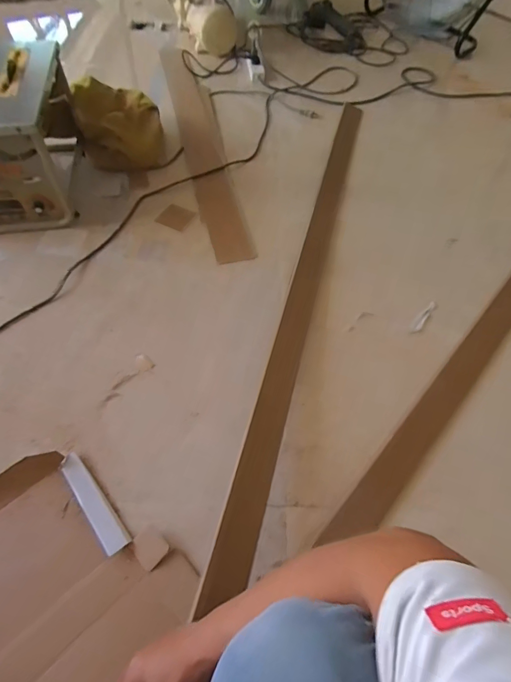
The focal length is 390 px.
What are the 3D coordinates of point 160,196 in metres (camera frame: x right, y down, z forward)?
(-0.266, -0.406, 1.081)

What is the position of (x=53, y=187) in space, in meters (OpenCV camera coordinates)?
(-0.491, -0.374, 0.937)

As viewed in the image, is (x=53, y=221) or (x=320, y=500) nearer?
(x=320, y=500)

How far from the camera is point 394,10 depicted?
1.69m

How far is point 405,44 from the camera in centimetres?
160.7

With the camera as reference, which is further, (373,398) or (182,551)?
(373,398)

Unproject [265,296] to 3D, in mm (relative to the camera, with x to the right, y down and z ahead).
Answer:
(23, -104, 900)

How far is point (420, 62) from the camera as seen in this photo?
147.7 centimetres

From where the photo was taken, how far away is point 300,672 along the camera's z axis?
20.3cm

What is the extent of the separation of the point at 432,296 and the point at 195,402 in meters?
0.62

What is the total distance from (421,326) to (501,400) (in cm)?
32.2

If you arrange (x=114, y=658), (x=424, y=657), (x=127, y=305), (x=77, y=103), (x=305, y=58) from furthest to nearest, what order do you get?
(x=305, y=58) > (x=77, y=103) > (x=127, y=305) > (x=114, y=658) > (x=424, y=657)

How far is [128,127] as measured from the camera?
3.684 ft

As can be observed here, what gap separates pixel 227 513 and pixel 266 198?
82.0 cm

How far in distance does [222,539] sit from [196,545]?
74mm

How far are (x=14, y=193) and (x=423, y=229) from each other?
40.90 inches

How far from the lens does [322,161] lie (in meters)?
1.17

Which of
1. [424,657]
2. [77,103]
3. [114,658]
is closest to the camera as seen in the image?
[424,657]

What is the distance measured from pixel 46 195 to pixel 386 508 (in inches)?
39.90

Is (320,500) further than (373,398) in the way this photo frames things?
No

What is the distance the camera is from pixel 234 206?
3.469ft

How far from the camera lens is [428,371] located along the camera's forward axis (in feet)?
2.56

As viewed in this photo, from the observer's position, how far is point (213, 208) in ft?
3.45
